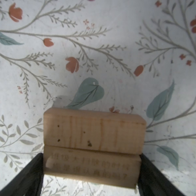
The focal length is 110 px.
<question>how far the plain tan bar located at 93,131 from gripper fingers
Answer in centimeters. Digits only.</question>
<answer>3.0</answer>
